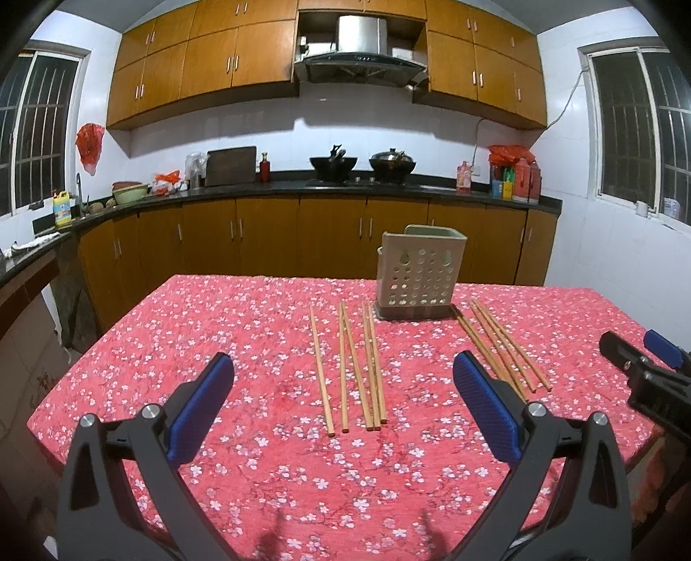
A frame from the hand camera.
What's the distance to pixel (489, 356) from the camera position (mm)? It's 335 mm away.
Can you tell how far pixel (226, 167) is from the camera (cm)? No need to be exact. Approximately 177 cm.
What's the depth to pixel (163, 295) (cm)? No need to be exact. Somewhere near 46 cm.
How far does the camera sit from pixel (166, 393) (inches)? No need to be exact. I'd estimate 10 in.
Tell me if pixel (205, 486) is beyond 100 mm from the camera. Yes.
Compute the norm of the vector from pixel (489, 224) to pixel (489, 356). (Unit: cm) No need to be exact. The distance is about 152 cm.
